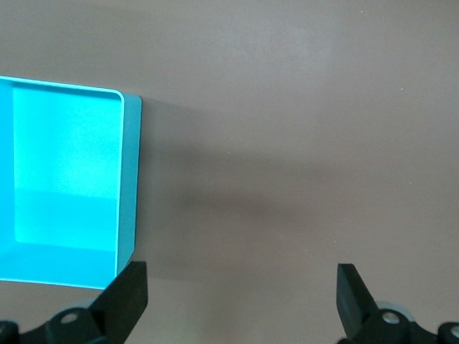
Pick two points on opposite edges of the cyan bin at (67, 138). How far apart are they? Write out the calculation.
Real size ≈ 33.5 cm
Opposite edges: (58, 284), (68, 85)
Size in pixels = √((68 - 58)² + (284 - 85)²) = 199 px
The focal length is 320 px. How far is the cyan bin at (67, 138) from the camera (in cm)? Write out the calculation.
Depth = focal length · real size / size in pixels = 320 · 33.5 / 199 = 53.9 cm
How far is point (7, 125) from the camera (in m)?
0.555
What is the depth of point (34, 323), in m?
0.638
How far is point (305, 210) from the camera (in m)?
0.611
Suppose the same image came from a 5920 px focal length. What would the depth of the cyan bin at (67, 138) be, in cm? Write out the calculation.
Depth = focal length · real size / size in pixels = 5920 · 33.5 / 199 = 996.6 cm
